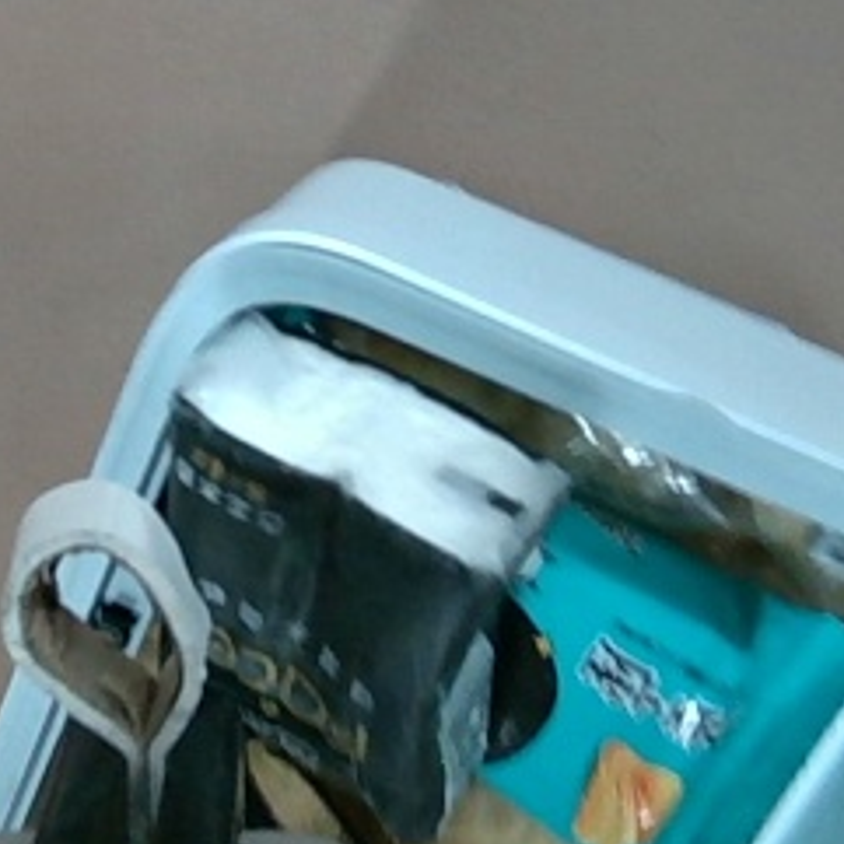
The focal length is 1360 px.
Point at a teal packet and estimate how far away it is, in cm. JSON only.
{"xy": [698, 684], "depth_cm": 21.4}
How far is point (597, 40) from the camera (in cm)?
29.1
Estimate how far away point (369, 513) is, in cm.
17.3
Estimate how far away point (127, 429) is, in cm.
19.3
